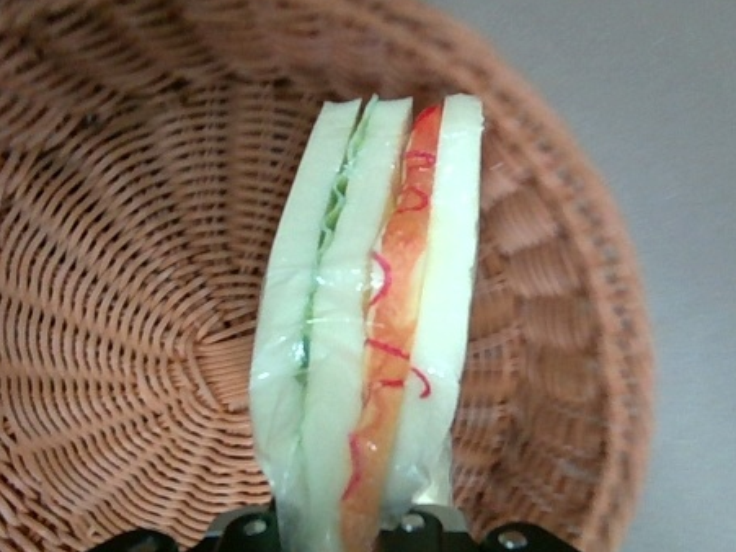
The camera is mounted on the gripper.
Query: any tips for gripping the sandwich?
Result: Hold it gently with low force so the soft bread and filling don't get squashed.
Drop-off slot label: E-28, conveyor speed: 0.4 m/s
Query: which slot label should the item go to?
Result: It should go to slot E-28.
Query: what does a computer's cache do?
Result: It keeps frequently used data close at hand so it can be accessed faster.
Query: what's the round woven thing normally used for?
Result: holding or carrying items
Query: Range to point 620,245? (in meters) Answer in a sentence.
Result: It's 0.193 m away.
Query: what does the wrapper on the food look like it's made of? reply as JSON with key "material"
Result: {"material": "clear plastic film"}
